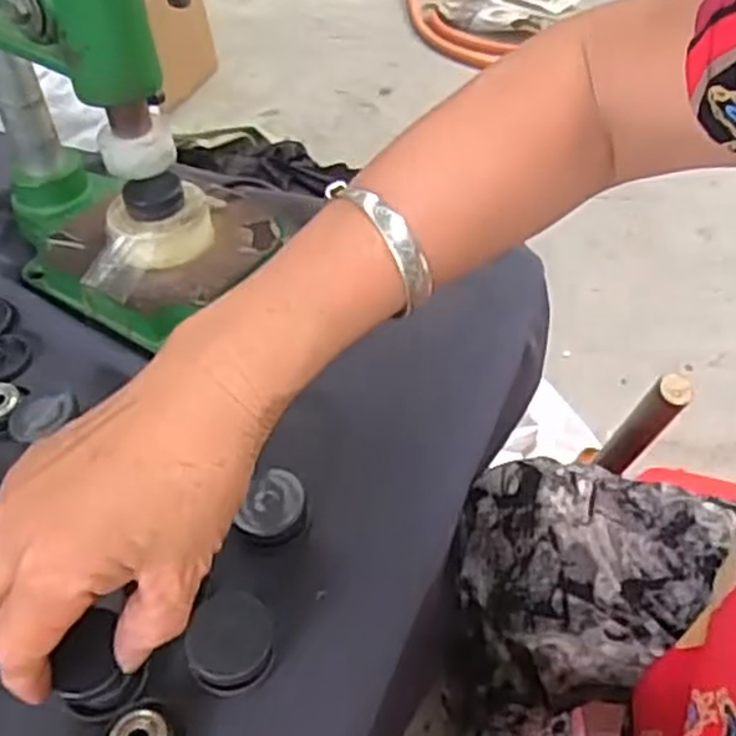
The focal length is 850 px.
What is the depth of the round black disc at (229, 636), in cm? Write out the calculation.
Opposite edges: (229, 589), (229, 693)
Real size ≈ 4.1 cm
Size in the image = 693 - 589 = 104 px
Depth = focal length × real size / size in the image = 850 × 4.1 / 104 = 33.5 cm
